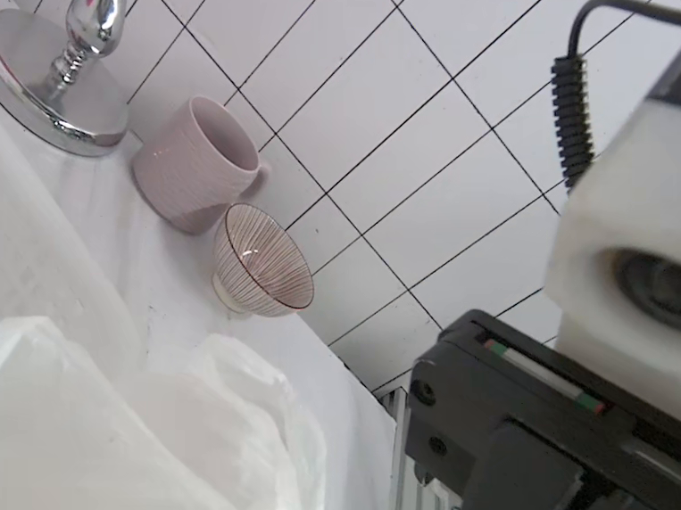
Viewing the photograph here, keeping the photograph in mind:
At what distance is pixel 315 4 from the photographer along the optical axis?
60.3 cm

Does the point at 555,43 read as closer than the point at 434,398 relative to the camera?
No

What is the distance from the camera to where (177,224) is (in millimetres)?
568

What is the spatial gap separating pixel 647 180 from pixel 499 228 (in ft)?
1.911

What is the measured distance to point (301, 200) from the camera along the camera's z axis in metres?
0.673

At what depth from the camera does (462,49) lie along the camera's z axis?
0.602 metres

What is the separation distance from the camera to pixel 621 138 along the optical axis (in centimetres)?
9.3

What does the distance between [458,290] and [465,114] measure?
17.5 cm

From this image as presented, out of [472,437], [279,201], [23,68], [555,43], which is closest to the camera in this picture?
[472,437]

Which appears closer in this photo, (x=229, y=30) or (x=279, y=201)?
(x=229, y=30)

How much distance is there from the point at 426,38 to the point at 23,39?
1.215 feet

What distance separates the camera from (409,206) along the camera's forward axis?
66.3cm

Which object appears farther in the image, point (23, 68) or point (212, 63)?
point (212, 63)

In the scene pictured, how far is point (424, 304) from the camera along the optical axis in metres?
0.700

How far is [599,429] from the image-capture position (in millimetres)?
142

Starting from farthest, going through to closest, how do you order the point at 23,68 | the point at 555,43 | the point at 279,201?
the point at 279,201
the point at 555,43
the point at 23,68

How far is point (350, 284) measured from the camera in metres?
0.705

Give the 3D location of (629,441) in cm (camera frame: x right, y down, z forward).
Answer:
(6.1, 3.9, 14.2)

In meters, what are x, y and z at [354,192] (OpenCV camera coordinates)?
(0.010, -0.060, 0.665)

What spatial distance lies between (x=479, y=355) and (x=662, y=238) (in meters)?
0.078

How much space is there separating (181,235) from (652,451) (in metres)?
0.492

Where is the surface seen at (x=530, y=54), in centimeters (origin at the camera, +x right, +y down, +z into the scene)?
(16.2, -16.4, 59.7)

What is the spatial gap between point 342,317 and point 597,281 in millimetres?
629
